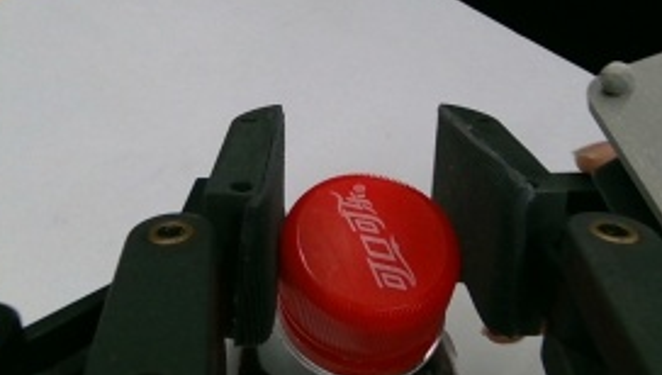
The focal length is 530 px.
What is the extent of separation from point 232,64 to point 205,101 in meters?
0.04

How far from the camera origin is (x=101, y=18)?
405 millimetres

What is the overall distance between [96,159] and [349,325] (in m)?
0.29

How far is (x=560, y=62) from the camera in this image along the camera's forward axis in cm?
45.3

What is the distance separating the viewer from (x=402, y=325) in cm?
7.7

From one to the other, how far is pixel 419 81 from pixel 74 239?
268 millimetres

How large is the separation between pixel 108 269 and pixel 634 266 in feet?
0.88

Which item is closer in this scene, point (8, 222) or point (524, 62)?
point (8, 222)

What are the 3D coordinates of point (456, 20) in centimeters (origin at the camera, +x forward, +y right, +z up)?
(47.3, 11.4, 15.2)

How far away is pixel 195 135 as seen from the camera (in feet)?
1.14

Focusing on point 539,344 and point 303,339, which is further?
point 539,344

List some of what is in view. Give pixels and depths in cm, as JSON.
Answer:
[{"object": "red cap", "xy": [368, 269], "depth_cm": 8.3}]

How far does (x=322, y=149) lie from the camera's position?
35.4 centimetres

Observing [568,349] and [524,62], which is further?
[524,62]

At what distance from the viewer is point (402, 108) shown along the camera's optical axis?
0.39 meters

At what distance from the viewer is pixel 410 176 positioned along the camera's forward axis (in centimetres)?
35.0

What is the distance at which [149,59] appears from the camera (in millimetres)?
384

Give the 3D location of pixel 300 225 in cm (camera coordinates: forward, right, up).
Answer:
(8.6, -0.5, -0.6)
